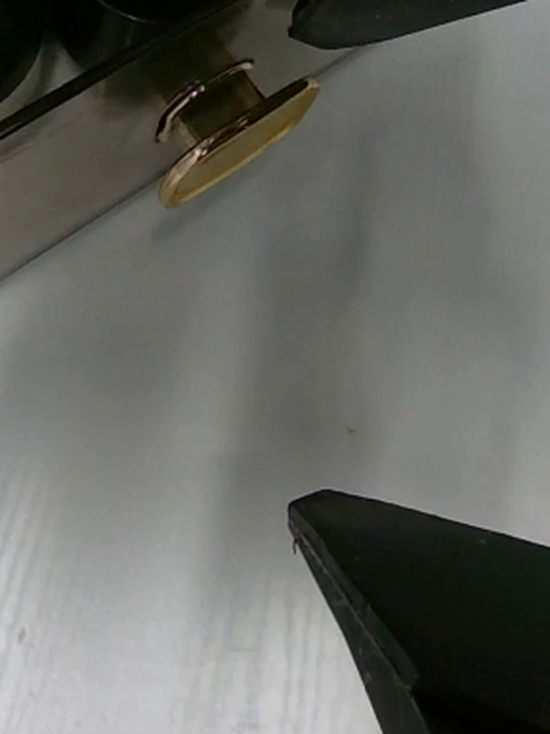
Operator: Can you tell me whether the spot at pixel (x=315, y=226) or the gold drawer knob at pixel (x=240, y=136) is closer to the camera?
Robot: the gold drawer knob at pixel (x=240, y=136)
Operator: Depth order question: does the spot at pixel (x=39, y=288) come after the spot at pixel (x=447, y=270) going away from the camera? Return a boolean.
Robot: false
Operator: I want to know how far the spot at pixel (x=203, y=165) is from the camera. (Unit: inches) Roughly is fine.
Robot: 7 inches
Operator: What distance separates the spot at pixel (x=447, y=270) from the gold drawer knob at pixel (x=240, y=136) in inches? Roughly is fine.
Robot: 3 inches
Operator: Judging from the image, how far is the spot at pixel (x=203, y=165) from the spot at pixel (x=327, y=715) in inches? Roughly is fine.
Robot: 5 inches
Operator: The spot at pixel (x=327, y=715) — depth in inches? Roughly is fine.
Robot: 7 inches
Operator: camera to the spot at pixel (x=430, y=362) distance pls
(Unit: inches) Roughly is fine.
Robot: 8 inches
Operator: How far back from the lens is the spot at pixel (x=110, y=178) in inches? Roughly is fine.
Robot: 7 inches
